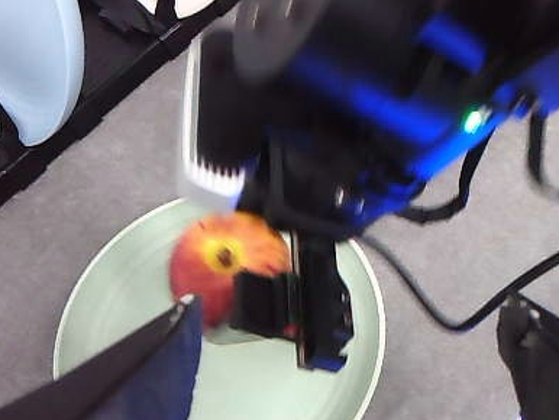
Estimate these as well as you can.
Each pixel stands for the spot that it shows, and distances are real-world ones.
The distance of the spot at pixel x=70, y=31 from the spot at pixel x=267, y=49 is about 0.256 m.
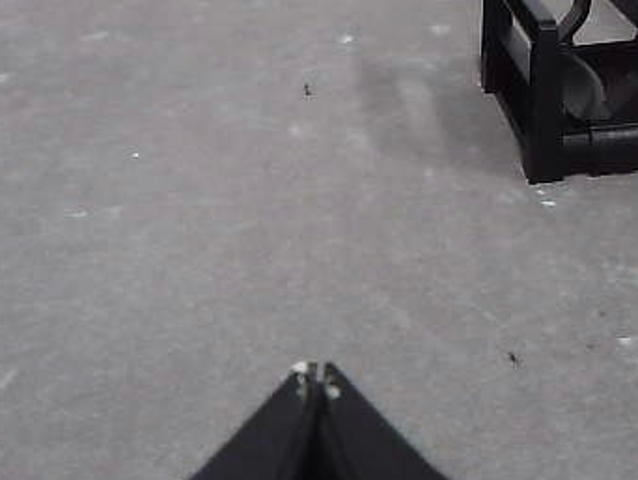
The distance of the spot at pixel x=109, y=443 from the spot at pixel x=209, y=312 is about 0.071 m.
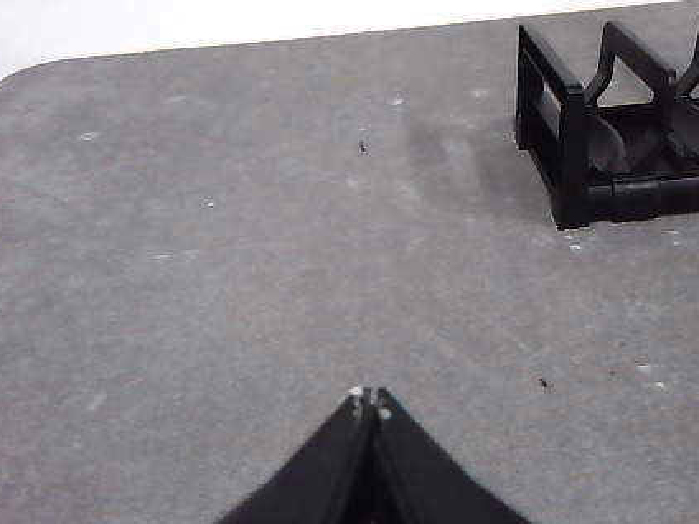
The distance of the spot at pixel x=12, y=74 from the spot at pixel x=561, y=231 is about 0.585 m.
